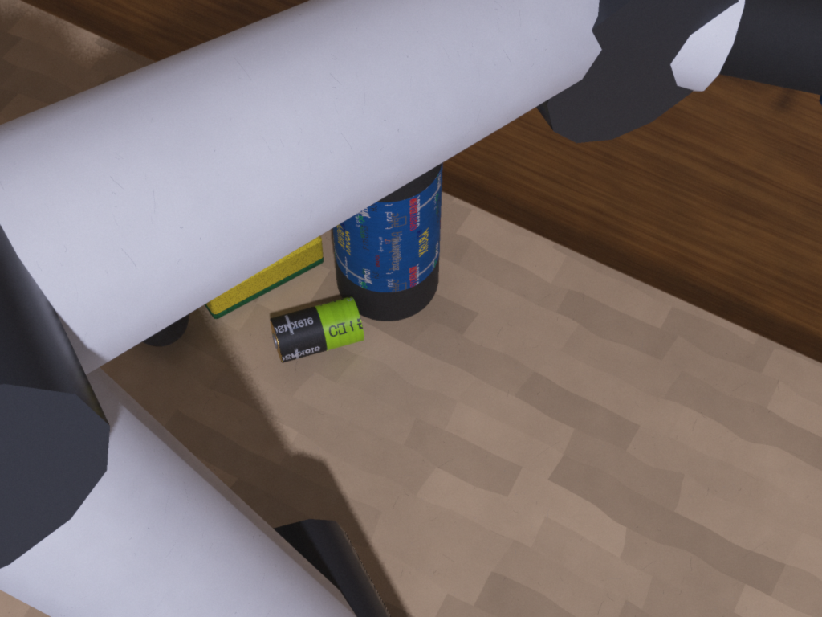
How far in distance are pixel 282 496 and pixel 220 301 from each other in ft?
0.50

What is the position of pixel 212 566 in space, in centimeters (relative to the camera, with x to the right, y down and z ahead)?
(-7.8, 10.1, 60.1)

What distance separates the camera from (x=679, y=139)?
1.46 m

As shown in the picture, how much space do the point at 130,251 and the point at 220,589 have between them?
195 millimetres

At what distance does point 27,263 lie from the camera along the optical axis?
437mm

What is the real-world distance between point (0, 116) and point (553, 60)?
0.67m

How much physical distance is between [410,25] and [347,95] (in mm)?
58

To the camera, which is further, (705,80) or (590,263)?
(590,263)

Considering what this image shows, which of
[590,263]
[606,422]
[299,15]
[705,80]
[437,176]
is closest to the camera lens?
[299,15]

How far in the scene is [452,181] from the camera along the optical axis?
171.7 centimetres

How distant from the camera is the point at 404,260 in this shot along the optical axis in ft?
3.47

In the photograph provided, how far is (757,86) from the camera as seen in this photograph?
1.35 metres

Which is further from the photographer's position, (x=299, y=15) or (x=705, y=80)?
(x=705, y=80)

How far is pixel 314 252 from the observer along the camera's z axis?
44.44 inches

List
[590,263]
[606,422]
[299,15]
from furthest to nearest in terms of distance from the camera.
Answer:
[590,263], [606,422], [299,15]

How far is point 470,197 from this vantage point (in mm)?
1723

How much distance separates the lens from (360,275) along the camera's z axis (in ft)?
3.54

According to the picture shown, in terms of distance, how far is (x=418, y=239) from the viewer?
1.04 m

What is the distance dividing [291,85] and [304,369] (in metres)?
0.58

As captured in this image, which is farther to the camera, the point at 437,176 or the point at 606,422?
the point at 606,422

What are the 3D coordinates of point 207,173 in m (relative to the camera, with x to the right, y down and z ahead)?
(-0.066, -0.044, 0.495)

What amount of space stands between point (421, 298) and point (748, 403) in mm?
245

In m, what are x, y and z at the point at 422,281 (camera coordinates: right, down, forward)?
(0.008, -0.019, 1.094)
